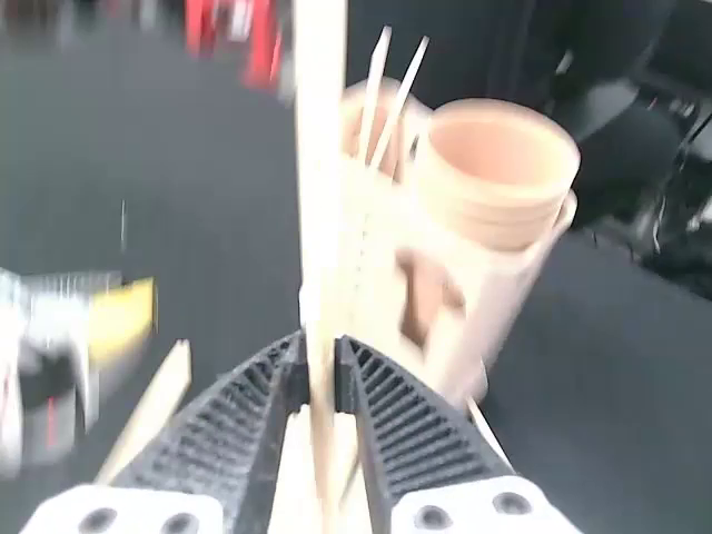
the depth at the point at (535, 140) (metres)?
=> 0.258 m.
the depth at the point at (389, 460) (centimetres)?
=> 9.0 cm.
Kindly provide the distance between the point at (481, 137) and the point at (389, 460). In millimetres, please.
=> 211 mm.
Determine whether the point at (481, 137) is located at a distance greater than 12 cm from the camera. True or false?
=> True.
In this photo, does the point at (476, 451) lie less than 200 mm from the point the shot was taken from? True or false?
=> True.
